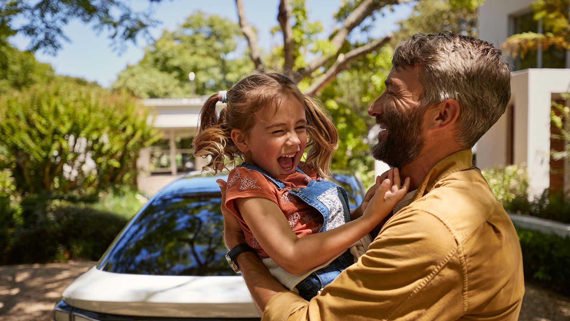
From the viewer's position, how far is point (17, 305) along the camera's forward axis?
230 inches

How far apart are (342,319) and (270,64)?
16.0m

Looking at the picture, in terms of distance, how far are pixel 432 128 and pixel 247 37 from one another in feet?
25.9

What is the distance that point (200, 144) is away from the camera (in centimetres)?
192

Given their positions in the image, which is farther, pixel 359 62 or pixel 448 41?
pixel 359 62

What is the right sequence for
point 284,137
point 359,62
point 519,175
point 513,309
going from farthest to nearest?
point 359,62, point 519,175, point 284,137, point 513,309

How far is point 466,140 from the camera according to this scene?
1461 mm

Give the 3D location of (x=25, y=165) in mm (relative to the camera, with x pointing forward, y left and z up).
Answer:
(12320, 7154, -152)

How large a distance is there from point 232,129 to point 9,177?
12.9 m

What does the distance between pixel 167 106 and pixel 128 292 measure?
1611 centimetres

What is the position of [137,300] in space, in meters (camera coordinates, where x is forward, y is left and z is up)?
(2.26, 0.75, -0.71)

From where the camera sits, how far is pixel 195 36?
44.1m

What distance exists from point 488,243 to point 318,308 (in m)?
0.51

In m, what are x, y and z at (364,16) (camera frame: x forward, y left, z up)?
(9.64, -1.71, 3.10)

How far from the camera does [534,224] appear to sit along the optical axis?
750 centimetres

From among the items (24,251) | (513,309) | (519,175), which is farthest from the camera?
(519,175)

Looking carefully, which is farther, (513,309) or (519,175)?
(519,175)

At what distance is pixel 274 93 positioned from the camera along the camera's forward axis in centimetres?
182

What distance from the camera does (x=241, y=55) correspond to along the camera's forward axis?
4484cm

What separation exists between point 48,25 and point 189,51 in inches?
1466

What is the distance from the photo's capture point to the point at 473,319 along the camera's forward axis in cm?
125

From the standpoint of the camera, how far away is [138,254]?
284 centimetres

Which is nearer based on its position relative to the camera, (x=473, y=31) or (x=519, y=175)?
(x=519, y=175)
